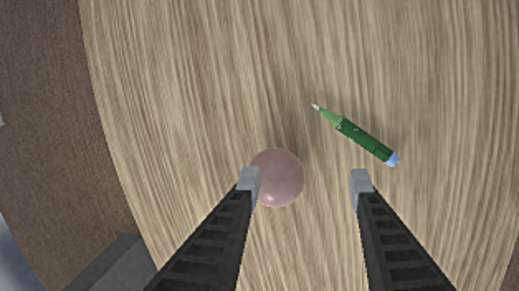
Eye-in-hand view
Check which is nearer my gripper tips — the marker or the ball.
The ball is closer.
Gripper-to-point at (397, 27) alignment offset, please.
7.9 centimetres to the right and 7.1 centimetres up should do it.
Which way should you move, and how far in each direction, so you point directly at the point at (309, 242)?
Roughly 0.7 centimetres to the right and 16.8 centimetres down.
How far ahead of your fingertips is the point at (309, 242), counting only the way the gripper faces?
11.8 centimetres or so.
